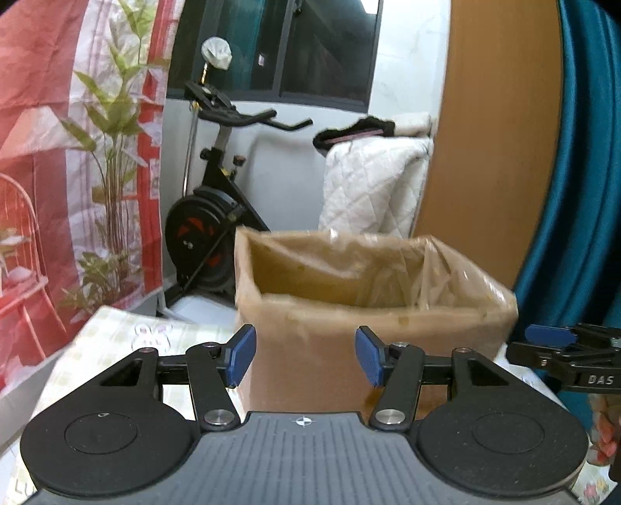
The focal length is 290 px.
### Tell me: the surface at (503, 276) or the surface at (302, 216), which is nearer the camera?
The surface at (503, 276)

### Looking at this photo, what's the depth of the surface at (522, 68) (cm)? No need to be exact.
Approximately 45 centimeters

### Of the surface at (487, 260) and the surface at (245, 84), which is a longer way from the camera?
The surface at (245, 84)

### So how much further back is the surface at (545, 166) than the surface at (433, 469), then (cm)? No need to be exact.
Approximately 48 centimeters

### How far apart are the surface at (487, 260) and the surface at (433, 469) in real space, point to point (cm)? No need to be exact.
Approximately 76 centimeters

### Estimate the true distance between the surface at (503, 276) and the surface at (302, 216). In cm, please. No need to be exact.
Approximately 102 centimeters

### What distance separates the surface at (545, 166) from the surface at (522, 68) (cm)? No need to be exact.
Approximately 26 centimeters

